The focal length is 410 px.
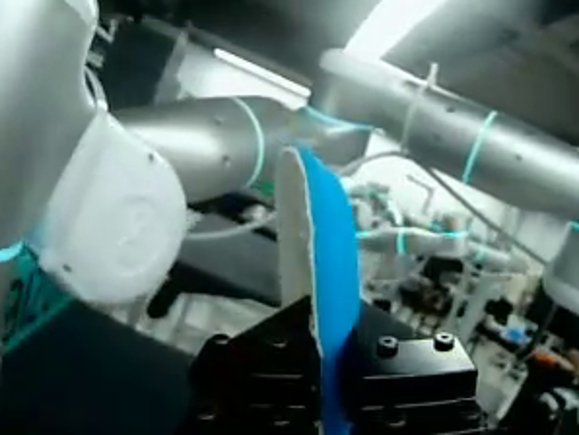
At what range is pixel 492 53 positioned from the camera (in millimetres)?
2856

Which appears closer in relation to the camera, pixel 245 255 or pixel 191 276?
pixel 191 276

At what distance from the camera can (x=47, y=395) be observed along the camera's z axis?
0.449 meters

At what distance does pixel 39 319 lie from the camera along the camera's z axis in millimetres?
589

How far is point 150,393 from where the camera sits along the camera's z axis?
1.942ft

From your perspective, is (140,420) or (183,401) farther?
(183,401)

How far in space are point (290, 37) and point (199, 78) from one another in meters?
1.292

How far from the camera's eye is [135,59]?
1.709m

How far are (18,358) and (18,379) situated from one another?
5.1 cm

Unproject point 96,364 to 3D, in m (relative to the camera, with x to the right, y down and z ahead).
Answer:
(-0.314, 0.246, 0.586)

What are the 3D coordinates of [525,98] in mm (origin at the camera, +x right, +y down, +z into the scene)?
(2402, -1164, 3563)

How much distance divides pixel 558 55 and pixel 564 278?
2.947m

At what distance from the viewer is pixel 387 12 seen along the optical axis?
219.2 cm

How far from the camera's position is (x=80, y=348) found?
0.602m

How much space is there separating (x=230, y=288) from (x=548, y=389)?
1.699 meters

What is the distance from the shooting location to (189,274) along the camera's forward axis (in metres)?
1.354

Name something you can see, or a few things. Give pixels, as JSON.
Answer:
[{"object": "insole", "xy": [325, 300]}]
